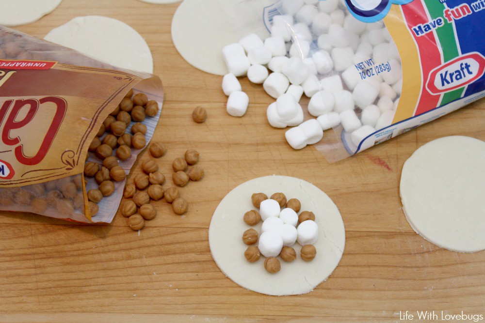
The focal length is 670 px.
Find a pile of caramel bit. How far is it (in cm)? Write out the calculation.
Position in the image: (155, 188)
Edge pixels: (126, 217), (197, 151)
Apparent size = √((197 - 126)² + (217 - 151)²) = 97 px
Real size ≈ 6.9 cm
Distance from the camera = focal length · real size / apparent size = 670 · 6.9 / 97 = 47.7 cm
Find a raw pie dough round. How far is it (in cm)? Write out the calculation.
Position in the image: (289, 271)
Edge pixels: (209, 234), (345, 242)
Apparent size = √((345 - 209)² + (242 - 234)²) = 136 px
Real size ≈ 9.4 cm
Distance from the camera = focal length · real size / apparent size = 670 · 9.4 / 136 = 46.3 cm
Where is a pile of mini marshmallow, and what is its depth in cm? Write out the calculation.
Position in the image: (282, 229)
Edge pixels: (262, 224), (317, 237)
Apparent size = √((317 - 262)² + (237 - 224)²) = 57 px
Real size ≈ 3.8 cm
Distance from the camera = focal length · real size / apparent size = 670 · 3.8 / 57 = 44.7 cm
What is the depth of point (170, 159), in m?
0.502
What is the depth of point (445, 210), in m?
0.475
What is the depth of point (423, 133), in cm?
51.0
